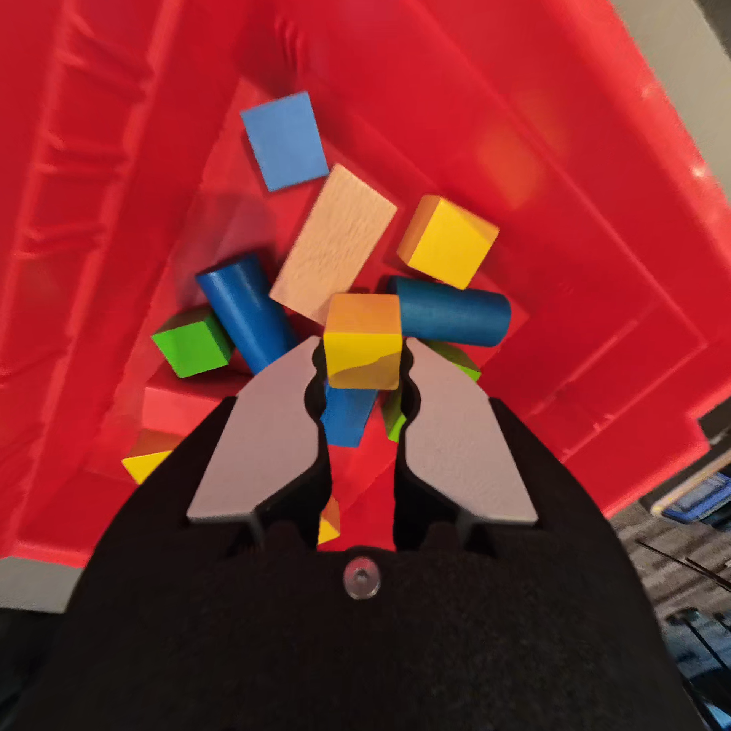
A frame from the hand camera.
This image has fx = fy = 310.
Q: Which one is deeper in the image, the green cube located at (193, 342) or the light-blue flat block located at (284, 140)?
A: green cube
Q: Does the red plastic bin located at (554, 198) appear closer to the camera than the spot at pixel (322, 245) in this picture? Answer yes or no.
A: yes
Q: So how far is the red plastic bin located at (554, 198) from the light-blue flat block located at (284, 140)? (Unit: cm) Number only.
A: 9.5
